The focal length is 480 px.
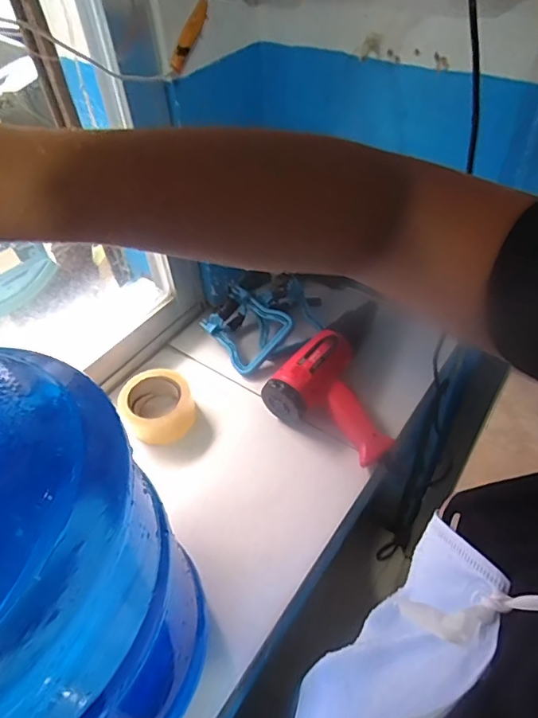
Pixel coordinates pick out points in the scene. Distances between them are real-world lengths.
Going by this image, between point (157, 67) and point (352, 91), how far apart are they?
0.27 meters

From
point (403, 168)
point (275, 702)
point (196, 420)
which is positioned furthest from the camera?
point (275, 702)

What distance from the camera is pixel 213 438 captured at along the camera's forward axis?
70.8 cm

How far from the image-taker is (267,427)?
0.71m

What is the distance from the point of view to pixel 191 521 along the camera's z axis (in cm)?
62.7

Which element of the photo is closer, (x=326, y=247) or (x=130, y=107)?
(x=326, y=247)

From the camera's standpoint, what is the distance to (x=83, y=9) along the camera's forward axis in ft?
1.90

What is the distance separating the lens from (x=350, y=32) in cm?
61.6

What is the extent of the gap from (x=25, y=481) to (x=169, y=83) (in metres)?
0.56

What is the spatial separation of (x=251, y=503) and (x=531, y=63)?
2.041 ft

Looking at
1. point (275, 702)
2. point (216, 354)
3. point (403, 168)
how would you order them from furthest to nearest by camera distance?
point (275, 702) > point (216, 354) > point (403, 168)

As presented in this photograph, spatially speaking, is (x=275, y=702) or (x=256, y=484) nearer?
(x=256, y=484)

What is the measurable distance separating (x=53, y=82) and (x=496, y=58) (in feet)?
2.10

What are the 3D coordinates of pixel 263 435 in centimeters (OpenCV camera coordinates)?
(-0.8, 11.2, 70.4)

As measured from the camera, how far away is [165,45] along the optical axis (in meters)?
0.59

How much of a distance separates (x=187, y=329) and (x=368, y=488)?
401mm

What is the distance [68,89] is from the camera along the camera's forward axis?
0.75m

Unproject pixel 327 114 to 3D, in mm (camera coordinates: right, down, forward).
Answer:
(90, -377, 737)

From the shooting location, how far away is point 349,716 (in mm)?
295

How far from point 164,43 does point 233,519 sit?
2.009 ft

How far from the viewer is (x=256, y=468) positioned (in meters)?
0.68

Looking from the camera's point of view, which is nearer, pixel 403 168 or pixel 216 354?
pixel 403 168

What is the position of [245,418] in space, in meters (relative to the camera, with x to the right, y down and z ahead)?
(-0.035, 0.090, 0.723)
